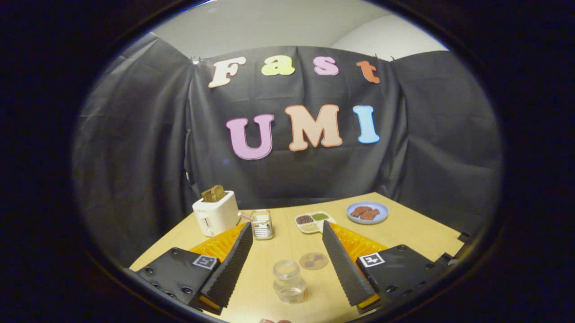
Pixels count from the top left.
the white toaster at (215, 213) ↔ the round brownish coaster at (313, 261) distance (metres) ... 0.36
the white toaster at (215, 213) depth value (metres) ... 0.44
pixel (219, 100) distance from pixel (237, 162) (metres) ... 0.49
the wooden table at (404, 233) depth value (metres) ... 0.38
measured depth of the round brownish coaster at (313, 261) (metres) ... 0.34
pixel (212, 67) distance to camera (metres) ... 0.74
